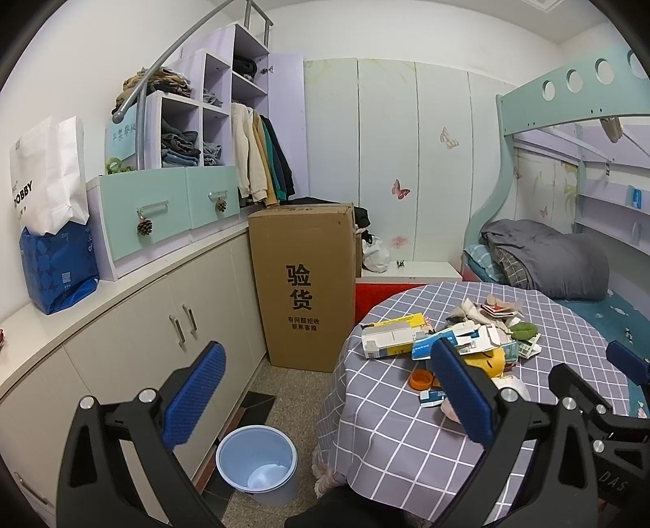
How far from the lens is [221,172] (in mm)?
962

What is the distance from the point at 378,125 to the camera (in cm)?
141.8

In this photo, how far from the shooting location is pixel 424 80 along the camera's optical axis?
1233mm

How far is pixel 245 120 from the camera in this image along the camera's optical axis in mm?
1051

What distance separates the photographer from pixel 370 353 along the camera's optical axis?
0.342 meters

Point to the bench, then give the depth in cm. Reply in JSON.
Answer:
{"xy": [398, 414], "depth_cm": 24.9}

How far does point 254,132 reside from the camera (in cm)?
110.9

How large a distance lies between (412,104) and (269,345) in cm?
174.0

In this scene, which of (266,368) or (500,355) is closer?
(500,355)

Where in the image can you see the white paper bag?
(39, 179)

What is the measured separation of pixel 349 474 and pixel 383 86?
6.120ft

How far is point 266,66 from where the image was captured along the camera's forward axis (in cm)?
125.8

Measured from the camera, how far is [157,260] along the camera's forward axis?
0.660 metres

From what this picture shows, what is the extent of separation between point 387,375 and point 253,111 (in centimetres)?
136.1

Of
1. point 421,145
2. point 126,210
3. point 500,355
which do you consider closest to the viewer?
point 500,355

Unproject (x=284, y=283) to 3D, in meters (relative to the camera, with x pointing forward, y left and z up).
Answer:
(1.115, 0.192, -0.054)

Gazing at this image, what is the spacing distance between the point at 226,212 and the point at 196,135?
0.381 m

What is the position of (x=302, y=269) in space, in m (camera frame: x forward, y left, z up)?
(1.075, 0.105, 0.006)

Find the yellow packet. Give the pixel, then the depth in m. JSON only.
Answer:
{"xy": [494, 360], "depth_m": 0.243}

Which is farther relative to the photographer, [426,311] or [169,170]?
[169,170]
